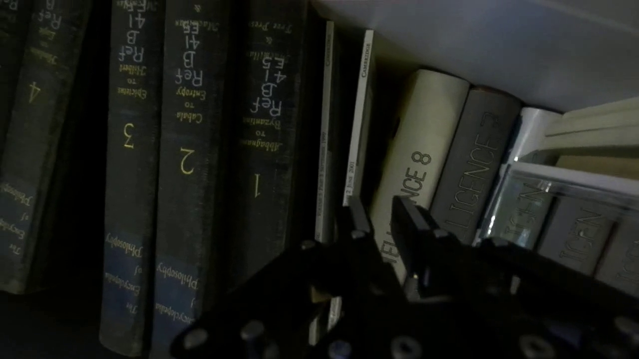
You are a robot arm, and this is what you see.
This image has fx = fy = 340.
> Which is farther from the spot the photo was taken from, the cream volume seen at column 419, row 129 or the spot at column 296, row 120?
cream volume seen at column 419, row 129
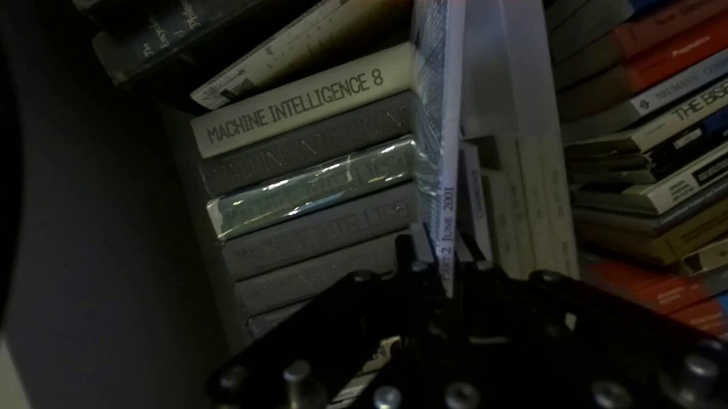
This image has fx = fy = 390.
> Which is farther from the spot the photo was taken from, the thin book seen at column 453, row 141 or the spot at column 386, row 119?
spot at column 386, row 119
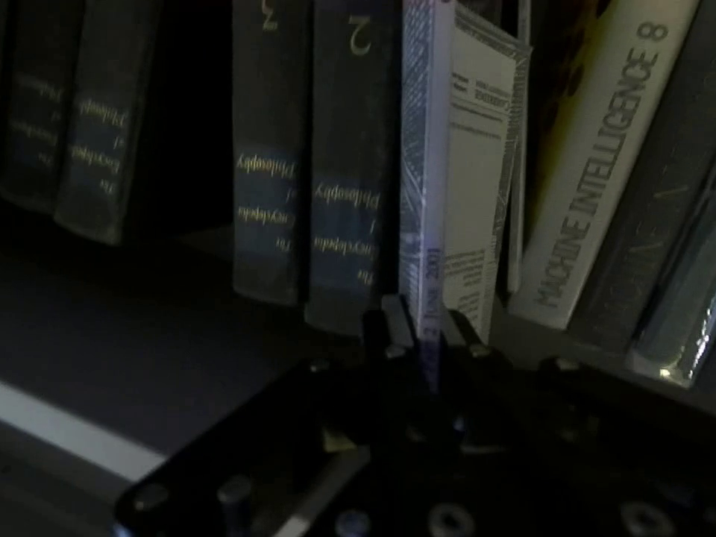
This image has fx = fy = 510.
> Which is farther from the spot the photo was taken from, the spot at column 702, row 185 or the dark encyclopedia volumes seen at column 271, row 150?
spot at column 702, row 185
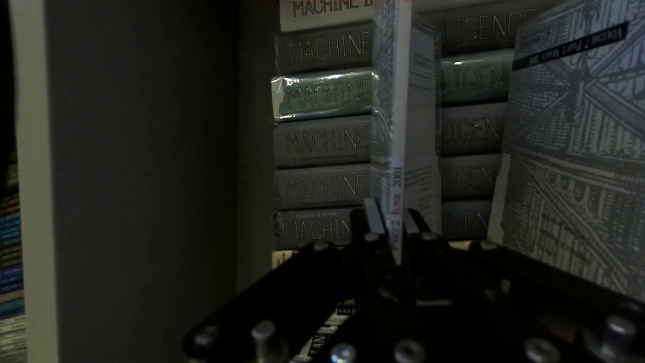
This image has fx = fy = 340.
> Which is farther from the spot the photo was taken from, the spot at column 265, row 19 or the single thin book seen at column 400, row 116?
spot at column 265, row 19
